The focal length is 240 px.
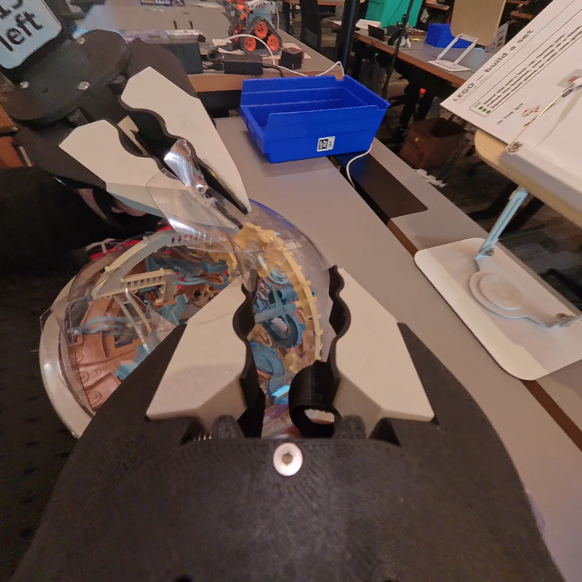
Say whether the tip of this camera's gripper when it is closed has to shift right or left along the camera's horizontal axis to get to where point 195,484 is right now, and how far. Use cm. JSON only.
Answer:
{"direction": "left", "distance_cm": 1.8}

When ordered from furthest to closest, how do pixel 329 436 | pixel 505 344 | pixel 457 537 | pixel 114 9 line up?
1. pixel 114 9
2. pixel 505 344
3. pixel 329 436
4. pixel 457 537

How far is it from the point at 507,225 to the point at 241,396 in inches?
88.04

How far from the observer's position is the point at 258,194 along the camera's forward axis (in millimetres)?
493

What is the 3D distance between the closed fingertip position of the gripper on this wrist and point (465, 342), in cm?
29.9

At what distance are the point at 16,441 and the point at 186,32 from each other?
1060 millimetres

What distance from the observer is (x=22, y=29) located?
0.127 m

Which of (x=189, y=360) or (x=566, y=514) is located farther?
(x=566, y=514)

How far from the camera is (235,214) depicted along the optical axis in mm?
123

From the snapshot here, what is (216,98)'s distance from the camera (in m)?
0.686

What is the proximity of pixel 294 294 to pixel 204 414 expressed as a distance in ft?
0.250

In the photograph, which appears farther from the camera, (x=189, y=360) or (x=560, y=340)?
(x=560, y=340)

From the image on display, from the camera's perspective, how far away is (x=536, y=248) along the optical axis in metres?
1.604

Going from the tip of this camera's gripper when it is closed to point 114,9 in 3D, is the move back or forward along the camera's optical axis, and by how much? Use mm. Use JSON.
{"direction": "forward", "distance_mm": 1002}

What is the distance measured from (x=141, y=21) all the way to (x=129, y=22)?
0.068 metres

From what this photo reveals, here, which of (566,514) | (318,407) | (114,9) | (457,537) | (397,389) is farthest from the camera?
(114,9)

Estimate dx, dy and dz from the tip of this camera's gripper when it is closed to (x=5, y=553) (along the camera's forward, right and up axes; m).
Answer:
(0.025, -0.207, -0.205)

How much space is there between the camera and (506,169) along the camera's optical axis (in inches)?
11.20

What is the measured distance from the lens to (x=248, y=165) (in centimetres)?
55.3

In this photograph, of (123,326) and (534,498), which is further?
(534,498)

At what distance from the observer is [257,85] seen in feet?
1.954

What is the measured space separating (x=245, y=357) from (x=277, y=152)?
57.2 centimetres

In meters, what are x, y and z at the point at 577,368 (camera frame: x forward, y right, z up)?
(0.310, 0.364, -0.098)

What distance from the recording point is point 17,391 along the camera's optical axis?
9.39 inches

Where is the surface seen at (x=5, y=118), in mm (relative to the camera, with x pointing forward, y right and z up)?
(563, -658, 397)

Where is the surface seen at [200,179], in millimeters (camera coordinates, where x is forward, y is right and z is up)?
(108, -40, 49)

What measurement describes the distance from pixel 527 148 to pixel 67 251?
541 mm
